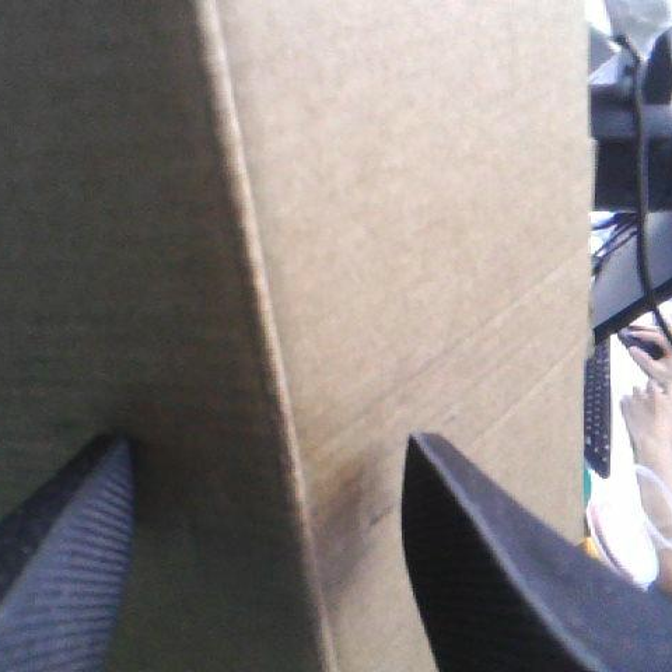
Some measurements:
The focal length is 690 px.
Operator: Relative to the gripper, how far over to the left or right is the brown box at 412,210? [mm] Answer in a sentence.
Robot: I need to move sideways to line up with the brown box at 412,210, and the move is 25mm to the right.
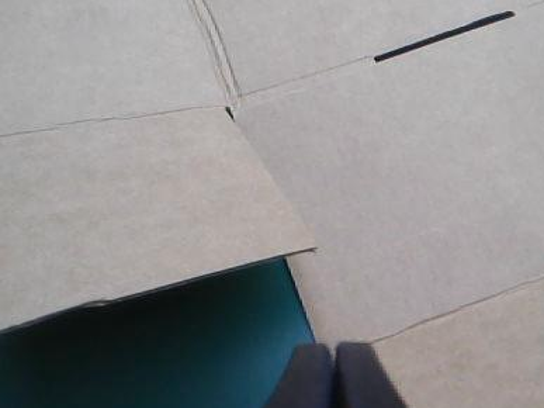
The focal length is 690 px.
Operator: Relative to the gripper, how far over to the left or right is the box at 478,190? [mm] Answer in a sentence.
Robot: I need to move sideways to line up with the box at 478,190, and the move is 49mm to the right.
